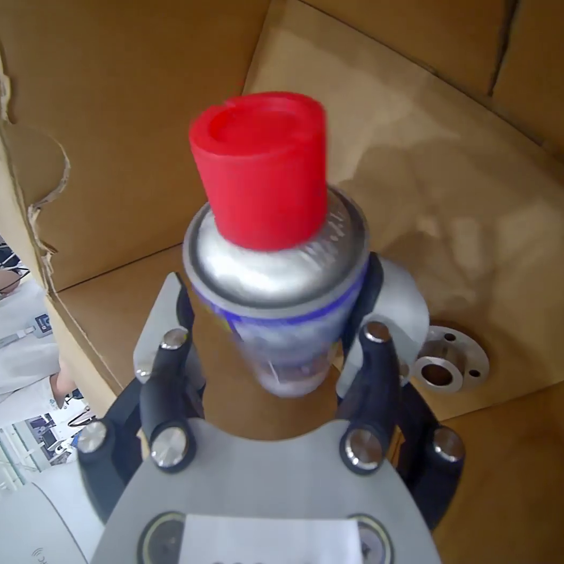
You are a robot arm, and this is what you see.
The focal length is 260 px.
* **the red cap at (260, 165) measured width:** 3.2 centimeters
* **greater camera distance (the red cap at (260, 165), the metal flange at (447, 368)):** the metal flange
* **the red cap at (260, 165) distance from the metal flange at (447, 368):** 17.5 centimeters
